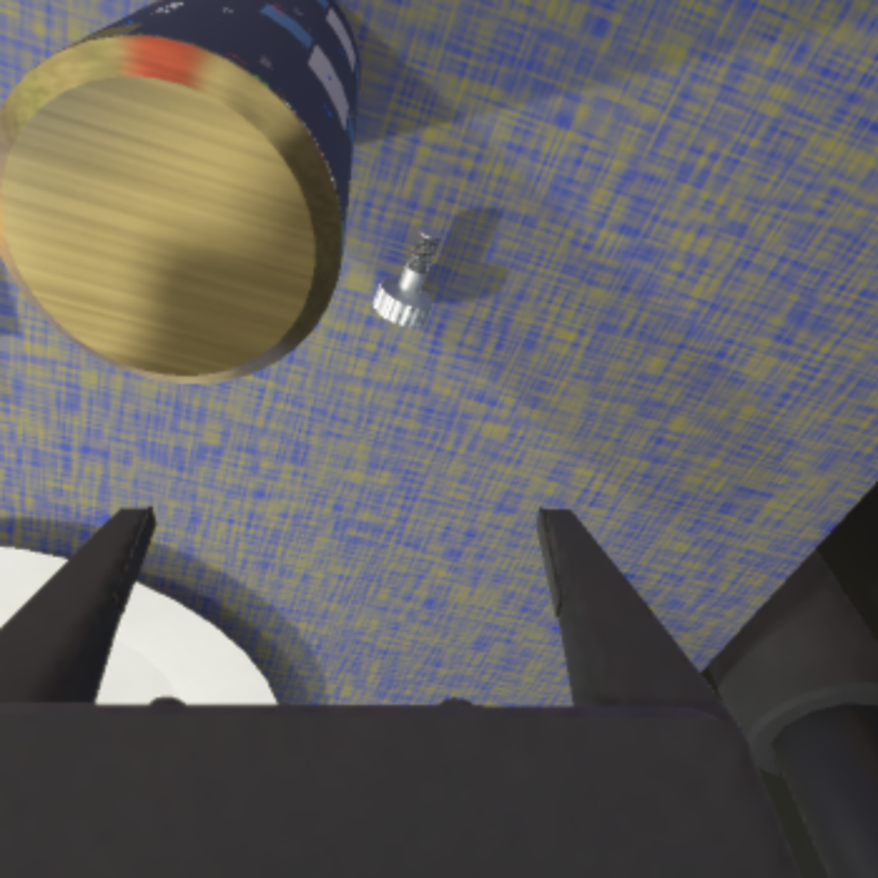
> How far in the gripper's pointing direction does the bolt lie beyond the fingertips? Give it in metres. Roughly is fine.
0.12
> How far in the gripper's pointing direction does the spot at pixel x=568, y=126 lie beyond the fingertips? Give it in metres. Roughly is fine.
0.13
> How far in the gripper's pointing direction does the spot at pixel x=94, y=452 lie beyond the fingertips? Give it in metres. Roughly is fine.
0.13
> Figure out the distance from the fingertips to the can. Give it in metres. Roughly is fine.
0.07
